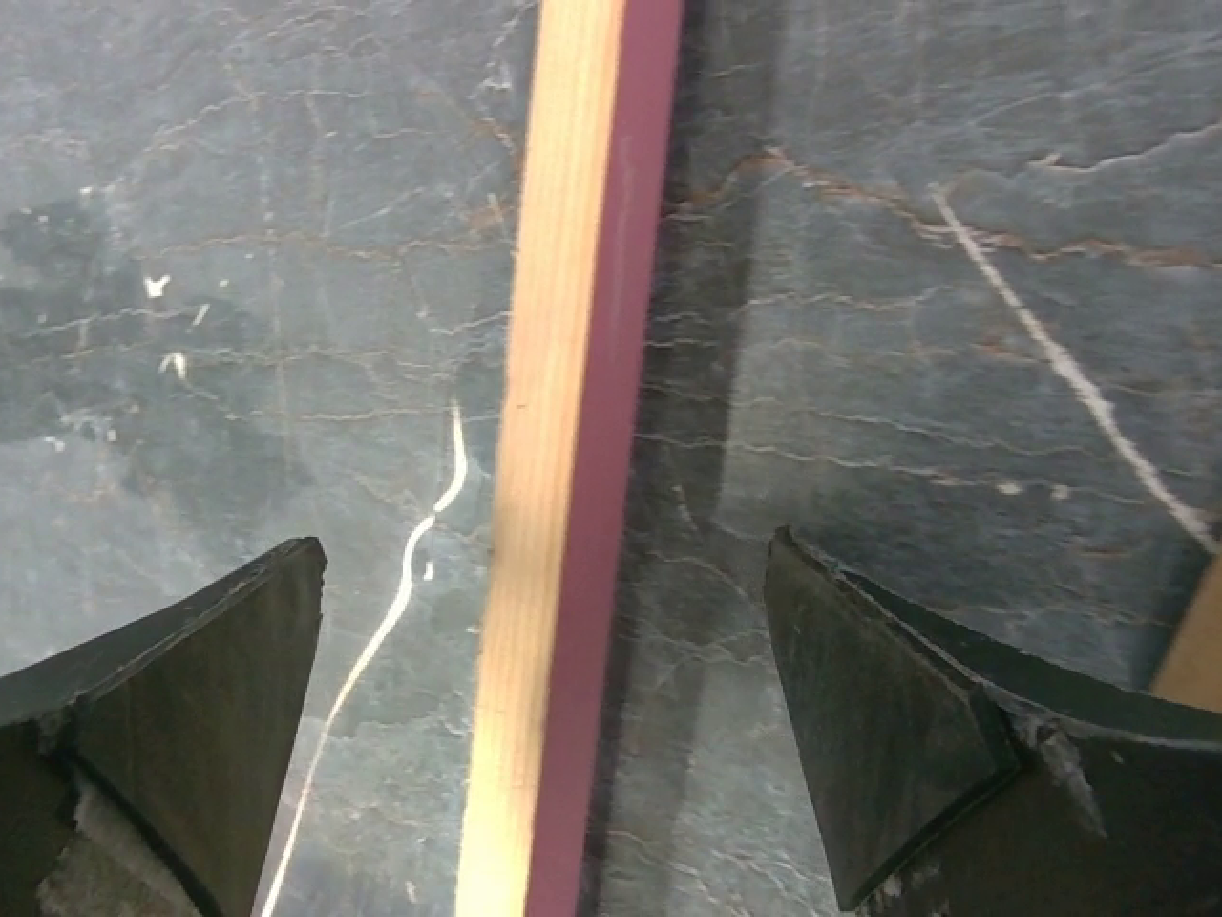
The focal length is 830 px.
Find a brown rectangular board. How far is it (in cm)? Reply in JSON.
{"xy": [541, 797], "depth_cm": 17.1}
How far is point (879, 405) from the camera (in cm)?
14.2
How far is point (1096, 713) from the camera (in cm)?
7.0
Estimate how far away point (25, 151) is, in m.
0.273
